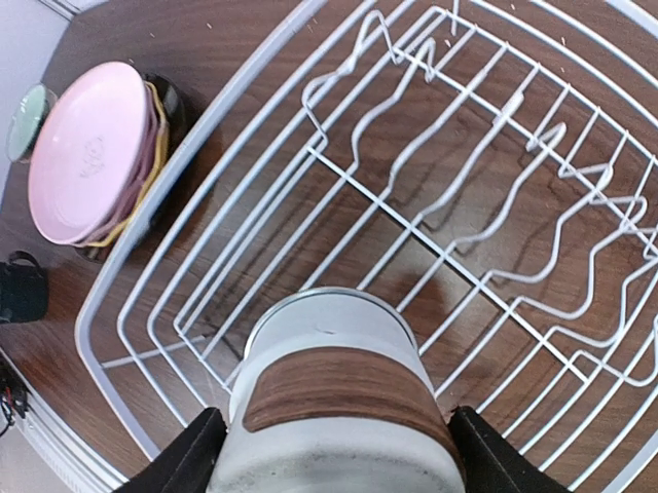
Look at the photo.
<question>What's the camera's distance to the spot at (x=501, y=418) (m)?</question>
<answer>Looks like 0.219 meters.</answer>
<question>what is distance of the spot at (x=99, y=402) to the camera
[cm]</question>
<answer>About 33.3 centimeters.</answer>
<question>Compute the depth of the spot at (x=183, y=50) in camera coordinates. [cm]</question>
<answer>35.5 centimeters from the camera.</answer>
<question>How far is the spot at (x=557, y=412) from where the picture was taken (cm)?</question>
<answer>That's 20.7 centimeters.</answer>
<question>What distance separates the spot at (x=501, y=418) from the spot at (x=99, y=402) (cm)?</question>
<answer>roughly 43.6 centimeters</answer>
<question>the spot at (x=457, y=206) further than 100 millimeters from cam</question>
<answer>yes</answer>
